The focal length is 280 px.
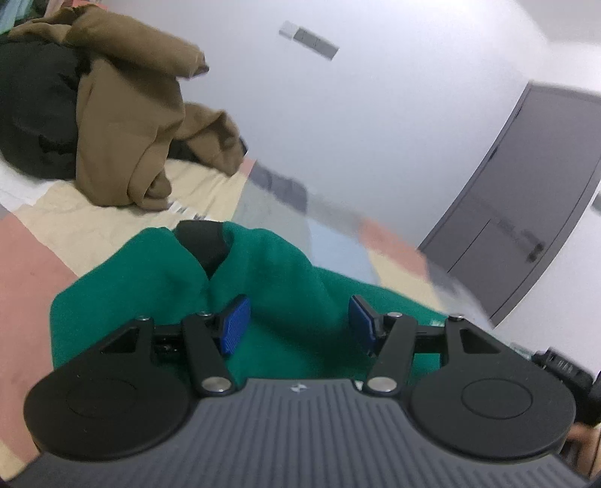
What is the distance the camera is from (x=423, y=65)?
1.446 meters

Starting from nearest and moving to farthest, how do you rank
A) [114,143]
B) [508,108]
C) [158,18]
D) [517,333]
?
[114,143] → [517,333] → [158,18] → [508,108]

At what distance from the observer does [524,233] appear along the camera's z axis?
4.027 feet

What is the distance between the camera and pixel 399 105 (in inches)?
62.09

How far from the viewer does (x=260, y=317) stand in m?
0.144

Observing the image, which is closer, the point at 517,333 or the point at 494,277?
the point at 517,333

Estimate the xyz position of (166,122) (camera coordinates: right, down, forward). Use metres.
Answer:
(-0.222, -0.192, 0.394)

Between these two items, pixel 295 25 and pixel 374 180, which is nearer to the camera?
pixel 295 25

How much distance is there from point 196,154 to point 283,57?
1255 millimetres

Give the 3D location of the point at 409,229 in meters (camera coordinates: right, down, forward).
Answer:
(0.783, -0.077, 1.994)

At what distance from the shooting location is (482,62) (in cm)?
139.7

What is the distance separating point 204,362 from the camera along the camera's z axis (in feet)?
0.228

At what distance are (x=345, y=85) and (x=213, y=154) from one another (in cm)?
129.0

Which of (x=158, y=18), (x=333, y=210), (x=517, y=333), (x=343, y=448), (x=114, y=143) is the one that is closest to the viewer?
(x=343, y=448)

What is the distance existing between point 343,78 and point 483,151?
1.167 meters

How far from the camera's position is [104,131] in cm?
29.7

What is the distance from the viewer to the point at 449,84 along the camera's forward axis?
1500 mm

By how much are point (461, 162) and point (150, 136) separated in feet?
6.555

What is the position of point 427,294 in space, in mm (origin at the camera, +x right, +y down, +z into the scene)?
(319, 141, 668)

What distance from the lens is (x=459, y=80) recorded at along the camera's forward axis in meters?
1.481

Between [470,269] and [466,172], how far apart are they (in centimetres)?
75.2

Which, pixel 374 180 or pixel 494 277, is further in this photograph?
pixel 374 180

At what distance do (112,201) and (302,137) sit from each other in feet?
4.884
